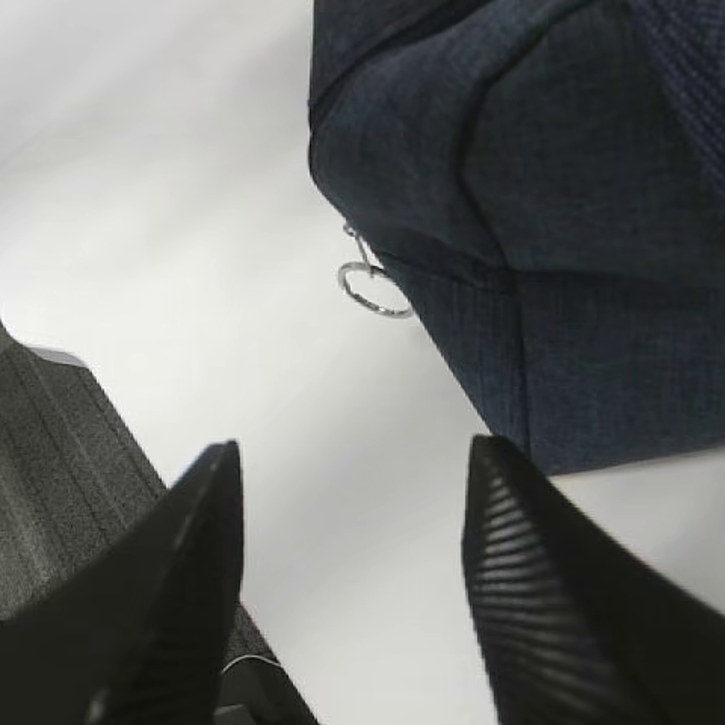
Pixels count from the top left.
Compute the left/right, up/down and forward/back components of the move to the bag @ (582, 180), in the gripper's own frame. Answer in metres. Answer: Right by 0.042 metres, up by 0.043 metres and forward by 0.032 metres.
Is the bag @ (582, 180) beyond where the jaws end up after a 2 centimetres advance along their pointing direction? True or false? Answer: True.
